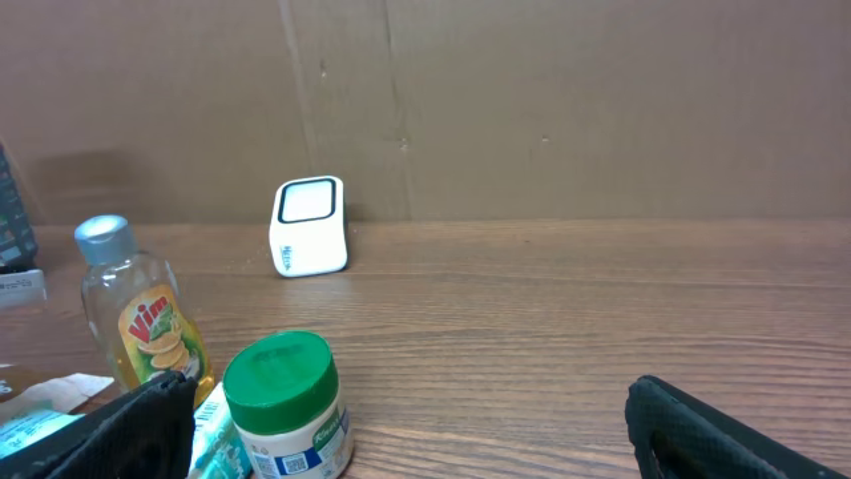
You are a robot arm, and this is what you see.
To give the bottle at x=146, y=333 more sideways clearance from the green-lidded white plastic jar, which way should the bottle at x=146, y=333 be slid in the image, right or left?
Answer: Left
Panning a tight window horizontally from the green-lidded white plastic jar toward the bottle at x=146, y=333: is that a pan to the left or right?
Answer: Left
